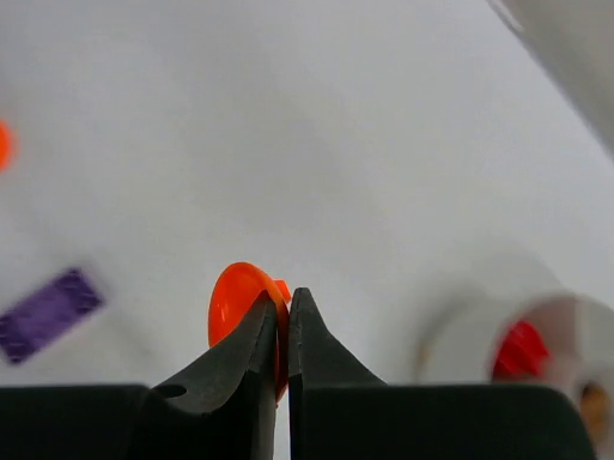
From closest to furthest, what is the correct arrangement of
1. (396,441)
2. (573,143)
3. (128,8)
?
(396,441) → (128,8) → (573,143)

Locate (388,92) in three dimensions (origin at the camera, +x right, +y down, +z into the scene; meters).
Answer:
(0.072, -0.121, 0.419)

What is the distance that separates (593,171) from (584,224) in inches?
2.33

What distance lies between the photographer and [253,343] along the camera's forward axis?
9.7 centimetres

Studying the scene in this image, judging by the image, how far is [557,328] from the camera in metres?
0.319

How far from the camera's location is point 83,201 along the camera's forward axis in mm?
325

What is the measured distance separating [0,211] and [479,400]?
0.350m

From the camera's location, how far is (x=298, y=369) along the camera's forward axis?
0.273 ft

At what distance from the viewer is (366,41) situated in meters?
0.424

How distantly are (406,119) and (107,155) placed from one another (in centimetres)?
24.8

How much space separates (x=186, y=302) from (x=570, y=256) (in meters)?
0.350

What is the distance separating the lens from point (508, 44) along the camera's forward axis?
0.475m

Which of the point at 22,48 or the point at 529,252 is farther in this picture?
the point at 529,252

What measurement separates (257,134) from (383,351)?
7.70 inches

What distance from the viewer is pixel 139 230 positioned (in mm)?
332

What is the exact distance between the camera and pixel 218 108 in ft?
1.210

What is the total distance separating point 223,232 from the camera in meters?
0.349

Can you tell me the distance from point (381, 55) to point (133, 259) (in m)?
0.275

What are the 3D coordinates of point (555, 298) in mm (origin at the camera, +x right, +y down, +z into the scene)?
(165, 46, 312)

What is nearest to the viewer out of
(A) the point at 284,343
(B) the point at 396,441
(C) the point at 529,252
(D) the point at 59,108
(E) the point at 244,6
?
(B) the point at 396,441

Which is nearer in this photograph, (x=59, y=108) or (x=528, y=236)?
(x=59, y=108)

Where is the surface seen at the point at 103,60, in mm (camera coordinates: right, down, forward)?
(-151, -126, 350)

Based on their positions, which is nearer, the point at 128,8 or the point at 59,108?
the point at 59,108
